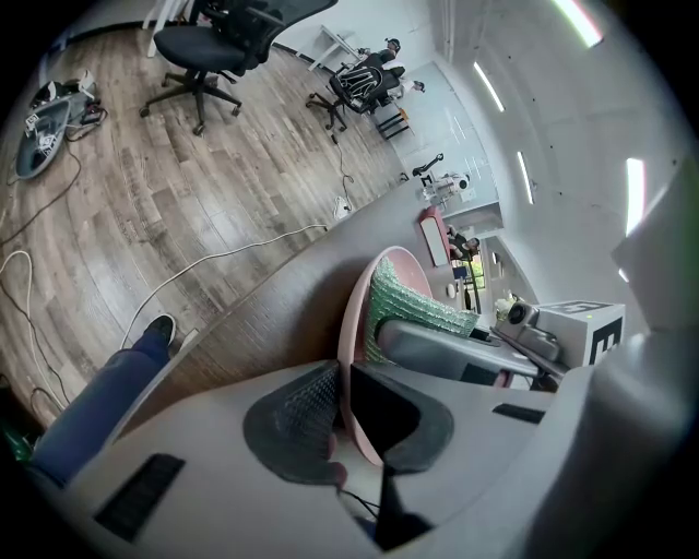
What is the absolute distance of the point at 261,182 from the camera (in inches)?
34.20

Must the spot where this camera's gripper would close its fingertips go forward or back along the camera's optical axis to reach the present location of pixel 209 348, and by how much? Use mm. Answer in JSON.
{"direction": "back", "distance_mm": 46}

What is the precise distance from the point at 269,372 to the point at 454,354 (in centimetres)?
10.8

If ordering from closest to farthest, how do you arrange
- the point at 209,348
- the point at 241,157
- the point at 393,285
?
the point at 209,348, the point at 393,285, the point at 241,157

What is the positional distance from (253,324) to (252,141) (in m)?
1.351

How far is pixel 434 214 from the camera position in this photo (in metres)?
0.461

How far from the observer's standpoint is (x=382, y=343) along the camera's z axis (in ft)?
0.333

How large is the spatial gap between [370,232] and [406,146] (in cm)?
506.3

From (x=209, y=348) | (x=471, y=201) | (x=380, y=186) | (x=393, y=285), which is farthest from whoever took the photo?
(x=471, y=201)

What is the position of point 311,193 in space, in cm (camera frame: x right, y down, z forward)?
(-27.2, -69.1, 119.0)

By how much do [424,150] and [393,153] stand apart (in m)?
0.828

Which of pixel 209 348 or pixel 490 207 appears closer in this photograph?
pixel 209 348

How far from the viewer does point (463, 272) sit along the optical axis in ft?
10.188

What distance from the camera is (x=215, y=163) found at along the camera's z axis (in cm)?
64.6

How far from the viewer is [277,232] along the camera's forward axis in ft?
3.048

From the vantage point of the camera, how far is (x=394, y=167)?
3.257m

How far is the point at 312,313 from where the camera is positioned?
119 mm

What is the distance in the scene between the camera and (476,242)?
257.5 cm

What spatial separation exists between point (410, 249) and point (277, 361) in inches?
12.78

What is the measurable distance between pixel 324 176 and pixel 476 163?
446.0cm

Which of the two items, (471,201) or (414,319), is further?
(471,201)

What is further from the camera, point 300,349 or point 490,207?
point 490,207

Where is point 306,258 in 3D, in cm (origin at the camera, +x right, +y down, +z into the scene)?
(-3.1, -1.8, 12.3)

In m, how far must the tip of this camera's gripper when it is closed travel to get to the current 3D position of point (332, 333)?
0.030

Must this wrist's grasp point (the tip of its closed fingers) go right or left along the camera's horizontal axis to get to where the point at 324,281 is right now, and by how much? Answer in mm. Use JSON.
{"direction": "left", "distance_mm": 26}

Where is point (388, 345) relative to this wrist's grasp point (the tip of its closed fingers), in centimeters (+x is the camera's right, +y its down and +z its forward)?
(1.8, -1.3, -1.1)

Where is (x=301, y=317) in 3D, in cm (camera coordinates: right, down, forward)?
(-3.1, 2.4, 11.1)
